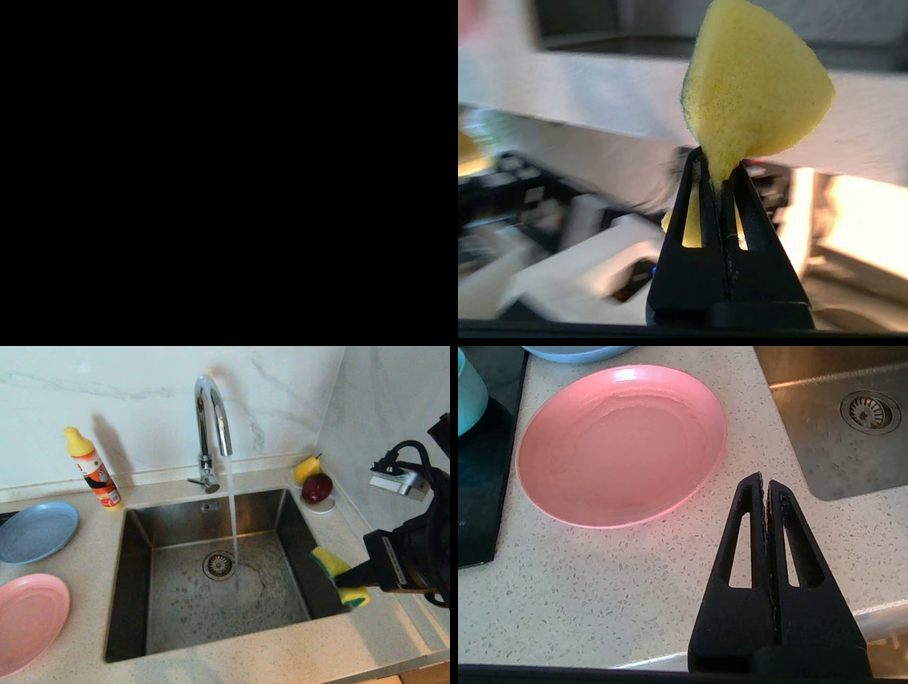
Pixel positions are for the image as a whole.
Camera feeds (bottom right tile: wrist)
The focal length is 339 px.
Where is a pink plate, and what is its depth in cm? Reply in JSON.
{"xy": [620, 442], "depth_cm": 35.0}
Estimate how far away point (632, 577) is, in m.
0.281
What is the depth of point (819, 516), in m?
0.302
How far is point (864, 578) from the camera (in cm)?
26.8
